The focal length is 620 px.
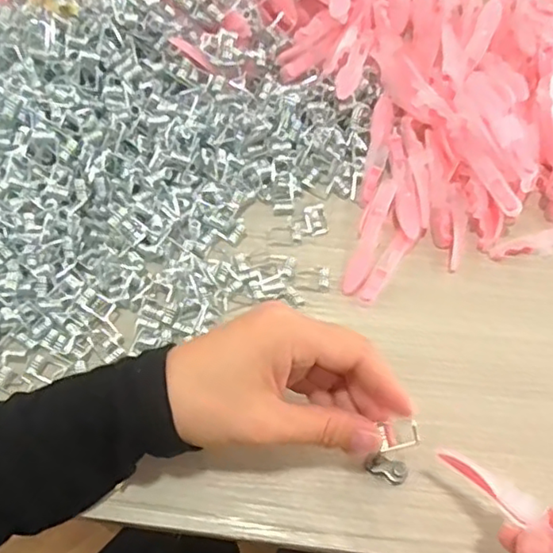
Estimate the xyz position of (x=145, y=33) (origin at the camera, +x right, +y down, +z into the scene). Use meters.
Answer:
(-0.089, -0.156, 0.455)

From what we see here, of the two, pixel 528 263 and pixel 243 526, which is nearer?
pixel 243 526

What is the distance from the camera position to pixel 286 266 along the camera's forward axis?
0.41 meters

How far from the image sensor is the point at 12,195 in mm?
403

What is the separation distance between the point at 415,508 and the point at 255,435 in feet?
0.37

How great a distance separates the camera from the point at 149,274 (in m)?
0.40

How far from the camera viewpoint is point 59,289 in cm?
38.8

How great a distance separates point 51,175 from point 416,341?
252 mm

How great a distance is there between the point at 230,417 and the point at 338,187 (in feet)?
0.70

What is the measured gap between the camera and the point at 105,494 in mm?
323

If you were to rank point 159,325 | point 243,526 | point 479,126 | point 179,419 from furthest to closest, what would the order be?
point 479,126
point 159,325
point 243,526
point 179,419

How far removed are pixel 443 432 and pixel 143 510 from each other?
17.7 centimetres

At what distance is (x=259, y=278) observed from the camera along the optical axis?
15.79 inches

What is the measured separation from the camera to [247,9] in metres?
0.48

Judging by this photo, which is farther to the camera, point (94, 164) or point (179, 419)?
point (94, 164)

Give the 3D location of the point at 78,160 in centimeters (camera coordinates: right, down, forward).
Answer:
(-12.8, -7.0, 41.8)

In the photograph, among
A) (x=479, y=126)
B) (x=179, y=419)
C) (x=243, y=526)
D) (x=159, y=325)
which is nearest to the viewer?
(x=179, y=419)

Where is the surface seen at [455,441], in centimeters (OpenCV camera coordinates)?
(10.1, 9.5, 34.5)

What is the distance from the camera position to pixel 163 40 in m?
0.46

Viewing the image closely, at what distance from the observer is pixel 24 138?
1.365 ft

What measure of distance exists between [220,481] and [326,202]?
0.20 meters

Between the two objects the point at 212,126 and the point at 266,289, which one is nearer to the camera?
the point at 266,289
